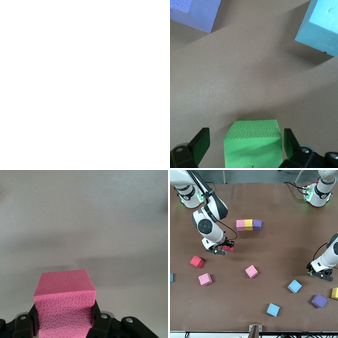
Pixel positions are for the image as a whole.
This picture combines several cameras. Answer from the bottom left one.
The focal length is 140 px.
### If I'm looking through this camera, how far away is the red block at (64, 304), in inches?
4.9

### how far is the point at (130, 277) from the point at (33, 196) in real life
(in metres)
0.218

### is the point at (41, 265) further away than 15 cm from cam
Yes.

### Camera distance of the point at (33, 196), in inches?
8.3

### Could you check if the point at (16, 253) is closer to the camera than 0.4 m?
Yes.

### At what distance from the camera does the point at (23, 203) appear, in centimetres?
21.4

